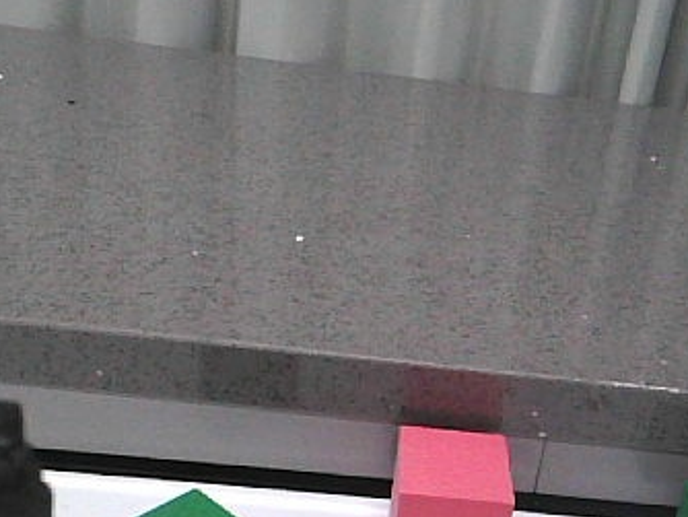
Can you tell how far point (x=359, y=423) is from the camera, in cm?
57.5 cm

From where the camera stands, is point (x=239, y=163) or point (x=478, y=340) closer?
point (x=478, y=340)

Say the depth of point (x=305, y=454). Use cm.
58.9 cm

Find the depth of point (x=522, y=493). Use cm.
59.2 cm

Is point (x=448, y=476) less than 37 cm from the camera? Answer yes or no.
no

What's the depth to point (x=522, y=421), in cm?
56.4 cm

